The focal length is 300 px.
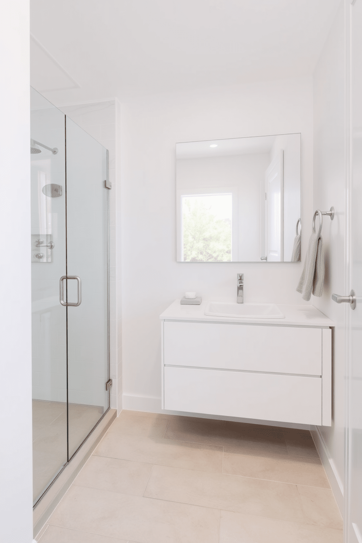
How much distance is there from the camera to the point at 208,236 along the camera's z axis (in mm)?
2230

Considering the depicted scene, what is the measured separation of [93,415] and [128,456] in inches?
14.6

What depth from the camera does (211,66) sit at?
1.94m

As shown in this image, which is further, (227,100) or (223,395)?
(227,100)

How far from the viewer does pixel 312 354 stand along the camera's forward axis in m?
1.67

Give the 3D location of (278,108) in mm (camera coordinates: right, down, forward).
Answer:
(678, -1132, 2104)

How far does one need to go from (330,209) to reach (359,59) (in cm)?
76

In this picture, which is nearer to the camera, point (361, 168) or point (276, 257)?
point (361, 168)

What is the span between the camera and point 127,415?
2.31 metres

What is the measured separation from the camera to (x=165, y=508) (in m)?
1.44

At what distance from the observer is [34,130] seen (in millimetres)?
1355

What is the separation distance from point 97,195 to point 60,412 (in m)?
1.35

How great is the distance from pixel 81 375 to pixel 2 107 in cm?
154

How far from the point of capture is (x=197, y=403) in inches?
71.7

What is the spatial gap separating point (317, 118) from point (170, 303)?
1.60 metres

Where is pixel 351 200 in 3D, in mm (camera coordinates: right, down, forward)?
(646, -271, 1149)

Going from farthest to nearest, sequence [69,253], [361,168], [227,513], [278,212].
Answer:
1. [278,212]
2. [69,253]
3. [227,513]
4. [361,168]

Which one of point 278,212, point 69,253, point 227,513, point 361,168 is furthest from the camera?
point 278,212

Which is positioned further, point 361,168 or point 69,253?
point 69,253

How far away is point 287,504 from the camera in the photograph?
1.47m

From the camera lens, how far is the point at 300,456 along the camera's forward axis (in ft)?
6.02

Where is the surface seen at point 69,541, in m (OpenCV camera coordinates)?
(-0.47, 1.13, 1.27)

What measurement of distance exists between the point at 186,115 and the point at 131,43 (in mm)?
620
